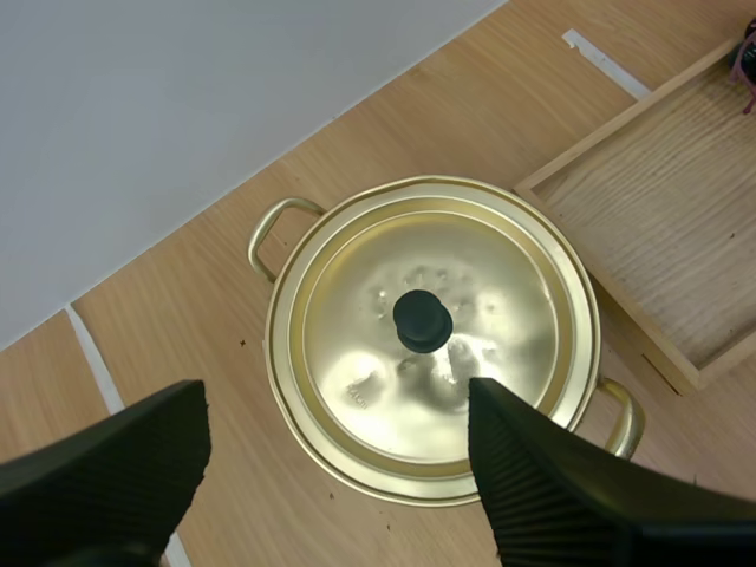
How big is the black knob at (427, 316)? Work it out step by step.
True span ≈ 2.5 cm
Endpoints: (397, 332), (446, 308)
Span in the image = √((446 - 397)² + (332 - 308)²) = 55 px
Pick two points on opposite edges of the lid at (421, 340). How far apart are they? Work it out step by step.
True span ≈ 17.0 cm
Endpoints: (295, 434), (562, 237)
Span in the image = √((562 - 295)² + (434 - 237)²) = 332 px
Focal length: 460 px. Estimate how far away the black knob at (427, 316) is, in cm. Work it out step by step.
Depth = focal length × true span / span in the image = 460 × 2.5 / 55 = 20.9 cm
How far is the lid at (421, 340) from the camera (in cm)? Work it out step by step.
Depth = focal length × true span / span in the image = 460 × 17.0 / 332 = 23.6 cm
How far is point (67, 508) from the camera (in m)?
0.067
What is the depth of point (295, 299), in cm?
25.4
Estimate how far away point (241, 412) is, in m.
0.315
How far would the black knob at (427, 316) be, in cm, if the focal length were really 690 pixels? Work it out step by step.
Depth = focal length × true span / span in the image = 690 × 2.5 / 55 = 31.4 cm
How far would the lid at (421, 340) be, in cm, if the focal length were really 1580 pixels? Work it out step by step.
Depth = focal length × true span / span in the image = 1580 × 17.0 / 332 = 80.9 cm
